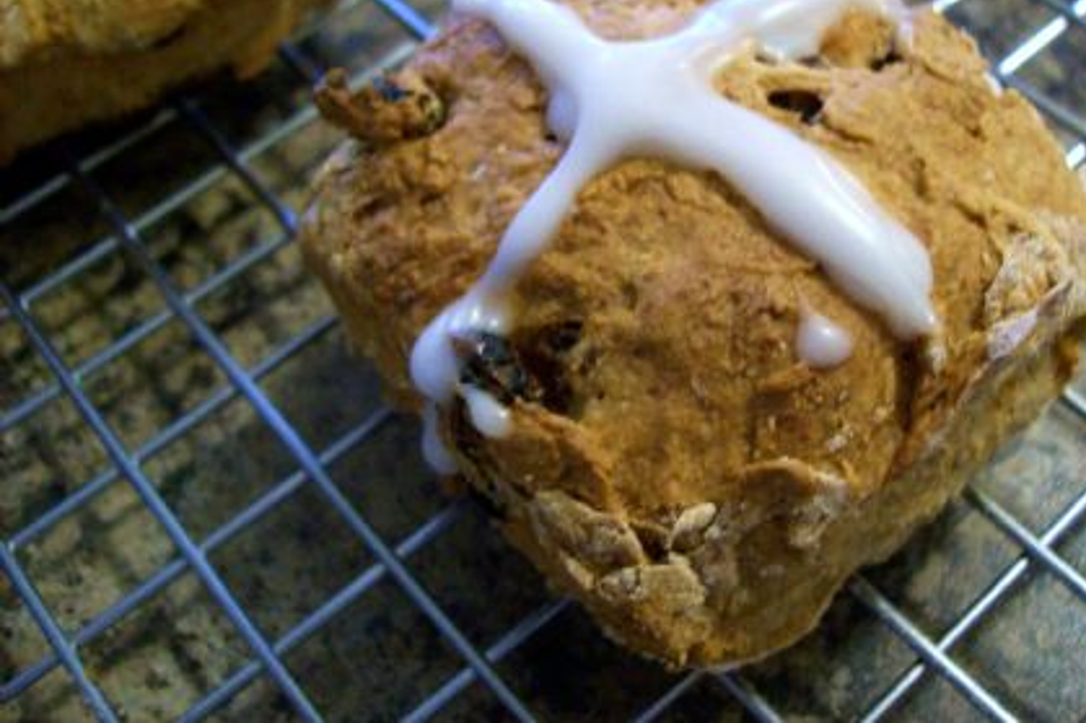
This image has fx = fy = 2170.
Query: What is the depth value of the surface at (576, 164)? Roughly is fine.
Result: 0.20 m
Query: Need depth of the scone seen at (706, 273) from the camera. Roughly is fine.
Result: 0.19 m
Query: What is the direct line distance between the scone seen at (706, 273) and the surface at (66, 73)? Roughly is fine.
Result: 0.09 m
Query: Tell me the distance from the camera to the surface at (174, 141). Roughly is fine.
Result: 0.25 m
Query: Does the gap between the lens and the surface at (66, 73) exceed 0.6 m?
Result: No
